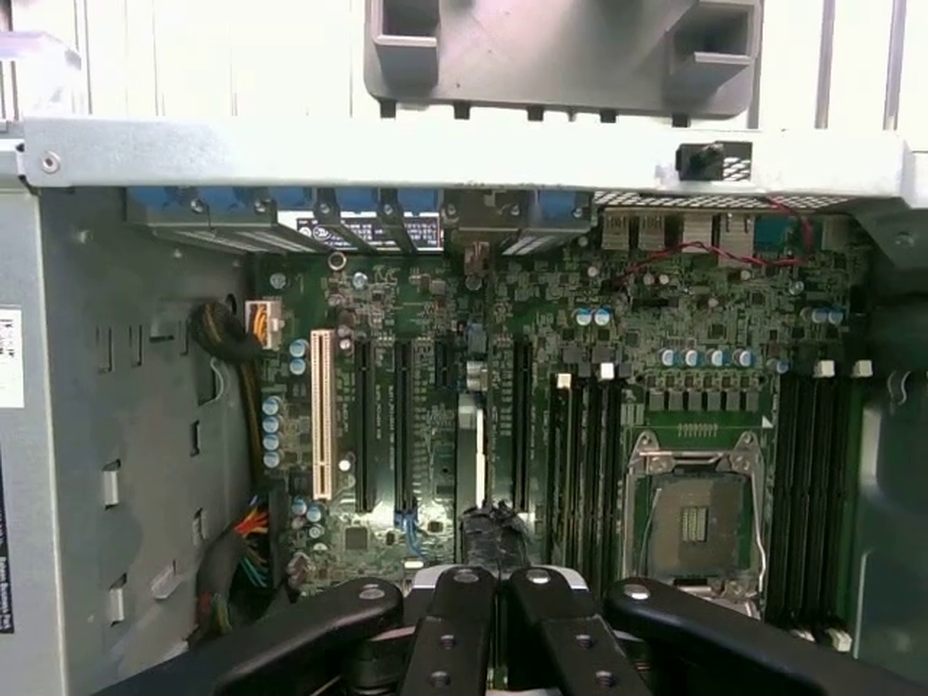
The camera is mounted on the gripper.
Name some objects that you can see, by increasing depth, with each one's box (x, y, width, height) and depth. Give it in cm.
gray plastic part: [365, 0, 395, 117]; 26.7 cm
green computer motherboard: [255, 210, 614, 387]; 29.7 cm

